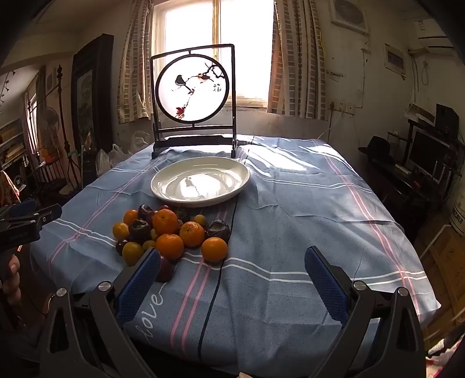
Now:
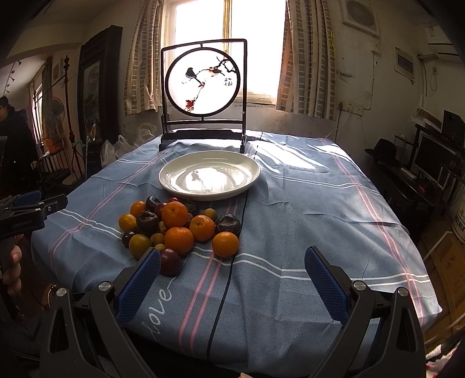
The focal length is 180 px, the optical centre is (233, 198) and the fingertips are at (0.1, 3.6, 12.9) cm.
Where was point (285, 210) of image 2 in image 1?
[274, 213]
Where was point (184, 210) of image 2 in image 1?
[174, 218]
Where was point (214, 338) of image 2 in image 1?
[203, 340]
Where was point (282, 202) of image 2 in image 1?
[271, 205]
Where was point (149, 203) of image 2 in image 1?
[141, 212]
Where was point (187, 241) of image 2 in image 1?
[177, 247]
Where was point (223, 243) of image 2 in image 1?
[211, 248]
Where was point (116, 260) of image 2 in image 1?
[111, 267]
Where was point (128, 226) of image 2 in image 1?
[121, 234]
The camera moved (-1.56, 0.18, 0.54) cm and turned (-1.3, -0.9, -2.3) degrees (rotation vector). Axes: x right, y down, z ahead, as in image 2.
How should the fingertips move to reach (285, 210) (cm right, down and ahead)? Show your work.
Match in image 1: (274, 213)
Lens distortion: small
With the camera's turn undone = (274, 213) rotated by (1.3, 0.9, 2.3) degrees = (276, 211)
Disparity in x = 276 − 285 = -9 px, too small to triangulate
Depth ≈ 33.6 cm
Right of the camera ≈ 9.9 cm
Down from the camera ≈ 2.3 cm
Offset = (right, down, depth) − fingertips = (9.9, 2.3, 33.6) − (0.1, 3.6, 12.9) = (9.8, -1.3, 20.7) cm
If I closed now, would that point be between the fingertips? no
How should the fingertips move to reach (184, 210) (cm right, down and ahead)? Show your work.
Match in image 1: (174, 218)
Lens distortion: small
With the camera's turn undone = (174, 218) rotated by (1.3, 0.9, 2.3) degrees = (177, 211)
Disparity in x = 177 − 184 = -7 px, too small to triangulate
Depth ≈ 27.7 cm
Right of the camera ≈ -7.8 cm
Down from the camera ≈ 2.0 cm
Offset = (right, down, depth) − fingertips = (-7.8, 2.0, 27.7) − (0.1, 3.6, 12.9) = (-7.9, -1.6, 14.8) cm
If I closed now, would that point be between the fingertips? no
